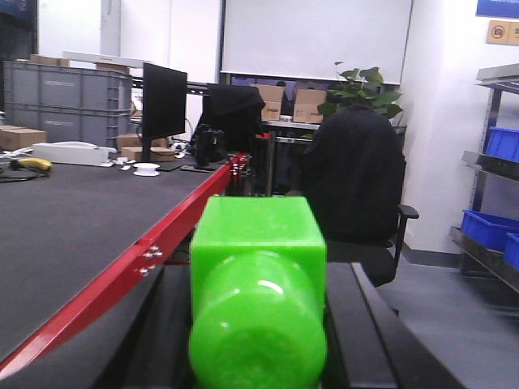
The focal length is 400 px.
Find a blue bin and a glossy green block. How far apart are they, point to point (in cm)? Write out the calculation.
Blue bin: at (503, 143), depth ≈ 220.4 cm
Glossy green block: at (258, 249), depth ≈ 8.7 cm
Offset across the image ≈ 140.2 cm
Depth offset = 220.4 - 8.7 = 211.7 cm
Total distance = sqrt(offset across the image^2 + depth offset^2) = sqrt(140.2^2 + 211.7^2) = 253.9 cm
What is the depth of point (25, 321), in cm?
57.3
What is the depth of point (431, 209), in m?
2.79
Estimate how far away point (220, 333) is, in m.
0.08
